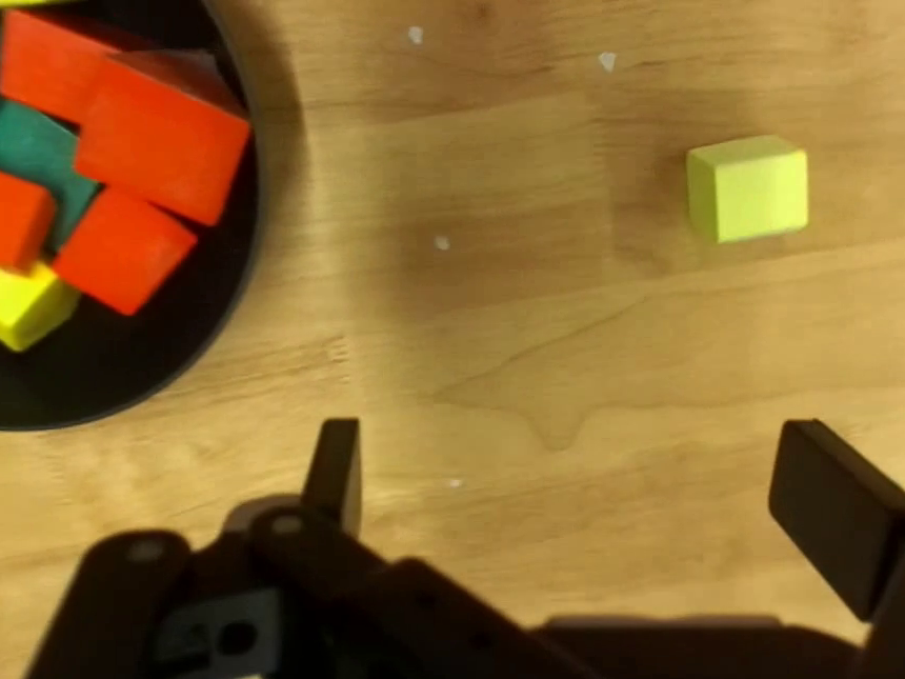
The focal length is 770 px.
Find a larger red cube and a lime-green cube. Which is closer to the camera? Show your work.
Larger red cube: at (164, 140), depth ≈ 24.2 cm
Lime-green cube: at (744, 172), depth ≈ 27.8 cm
Depths: 24.2 < 27.8
Answer: larger red cube
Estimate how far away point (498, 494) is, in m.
0.348
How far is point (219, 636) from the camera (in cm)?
11.2
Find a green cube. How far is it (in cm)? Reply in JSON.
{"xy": [28, 145], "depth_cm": 25.8}
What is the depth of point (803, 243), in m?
0.318
